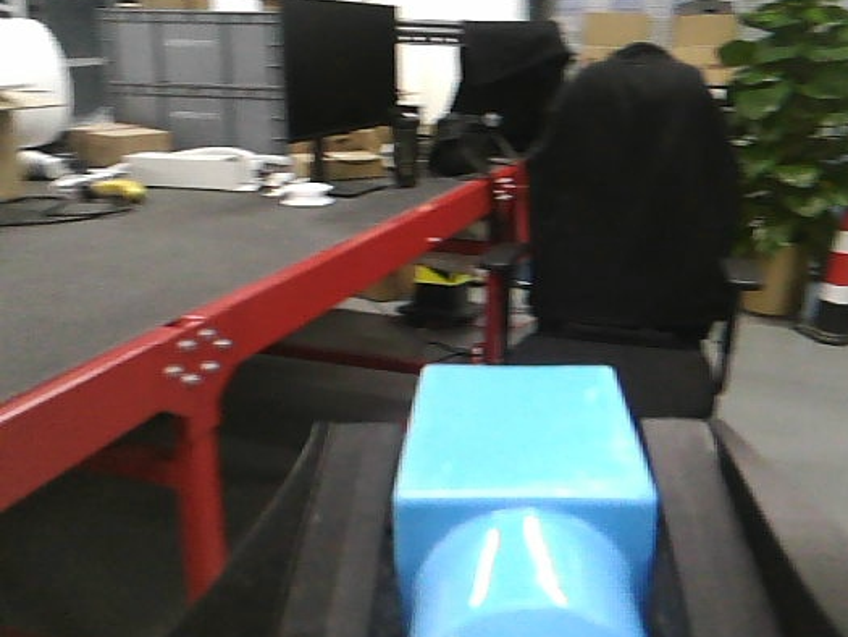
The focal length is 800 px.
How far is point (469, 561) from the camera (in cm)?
8.3
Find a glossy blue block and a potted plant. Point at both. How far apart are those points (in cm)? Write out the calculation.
Glossy blue block: pixel (525, 495), depth: about 8.8 cm
Potted plant: pixel (813, 126), depth: about 393.4 cm
Difference in the image plane: about 161.0 cm
Depth difference = 393.4 - 8.8 = 384.6 cm
Total distance = sqrt(difference in the image plane^2 + depth difference^2) = sqrt(161.0^2 + 384.6^2) = 416.9 cm
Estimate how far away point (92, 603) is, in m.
2.02
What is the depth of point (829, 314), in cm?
399.1
